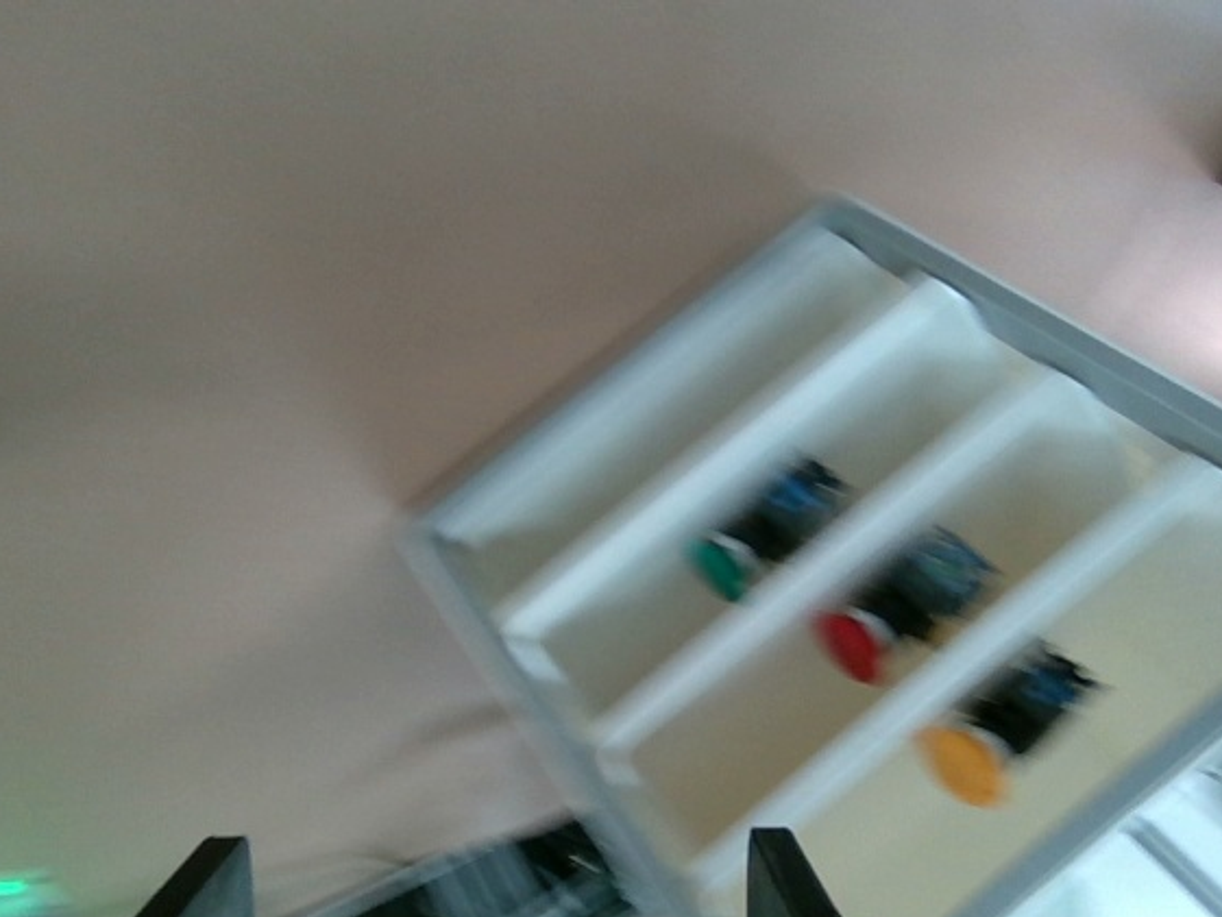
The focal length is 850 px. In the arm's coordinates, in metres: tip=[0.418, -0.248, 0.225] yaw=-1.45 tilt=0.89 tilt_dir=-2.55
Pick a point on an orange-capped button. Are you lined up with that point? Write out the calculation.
Orange-capped button: pixel (968, 754)
Where the gripper would land if it went straight down: (205, 285)
Error right in the picture ≈ 0.212 m
Error up in the picture ≈ -0.170 m
Picture right, in the arm's axes = (cos(yaw), sin(yaw)) = (cos(-1.45), sin(-1.45)) = (0.121, -0.993)
Picture up, in the arm's axes = (-sin(yaw), cos(yaw)) = (0.993, 0.121)
Move = error right × picture right + error up × picture up = 0.212 × (0.121, -0.993) + (-0.170) × (0.993, 0.121) = (-0.143, -0.231) m
New position = tip + move = (0.418, -0.248) + (-0.143, -0.231) = (0.275, -0.479) m
Distance to move = √((-0.143)² + (-0.231)²) = 0.272 m
Lined up (within 0.02 m)? 0.272 ≥ 0.02, so no
